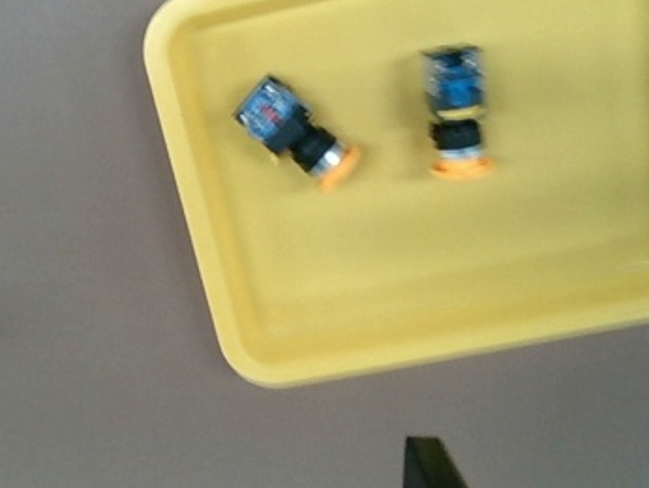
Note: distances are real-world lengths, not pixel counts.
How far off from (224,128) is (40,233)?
0.15 m

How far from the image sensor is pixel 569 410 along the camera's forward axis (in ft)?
1.79

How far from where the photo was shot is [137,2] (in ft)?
1.44

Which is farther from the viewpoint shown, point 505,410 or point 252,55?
point 505,410

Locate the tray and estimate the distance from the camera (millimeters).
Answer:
(207, 226), 462 millimeters

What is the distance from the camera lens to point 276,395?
0.54 meters

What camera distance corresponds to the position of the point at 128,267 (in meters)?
0.50

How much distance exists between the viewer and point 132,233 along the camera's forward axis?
0.49 meters

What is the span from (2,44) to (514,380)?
1.373 feet

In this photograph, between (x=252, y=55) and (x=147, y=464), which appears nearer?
(x=252, y=55)

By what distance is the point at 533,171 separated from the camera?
48.6 centimetres

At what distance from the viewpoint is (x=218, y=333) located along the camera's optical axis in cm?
49.0

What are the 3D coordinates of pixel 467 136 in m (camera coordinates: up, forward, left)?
(0.065, 0.443, -0.085)

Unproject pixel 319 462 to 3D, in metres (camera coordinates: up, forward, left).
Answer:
(-0.162, 0.556, 0.005)

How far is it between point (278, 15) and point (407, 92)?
0.10 m

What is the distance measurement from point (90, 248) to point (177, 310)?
0.07 m

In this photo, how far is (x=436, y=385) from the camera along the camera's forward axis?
1.760ft

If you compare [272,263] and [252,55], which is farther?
[272,263]
